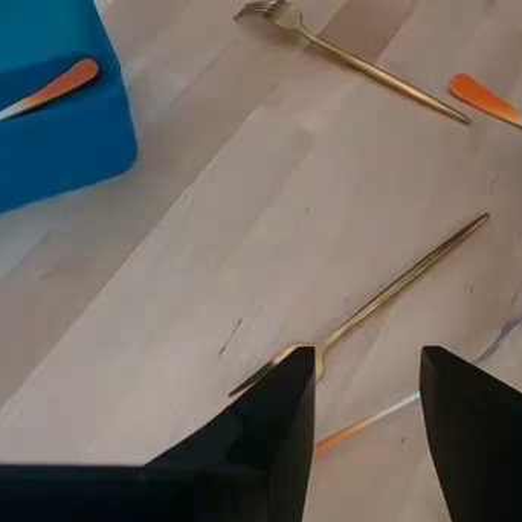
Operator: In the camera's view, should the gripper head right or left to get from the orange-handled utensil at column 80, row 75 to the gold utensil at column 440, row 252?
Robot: right
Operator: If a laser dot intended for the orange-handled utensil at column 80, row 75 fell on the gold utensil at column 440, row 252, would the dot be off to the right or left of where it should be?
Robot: right
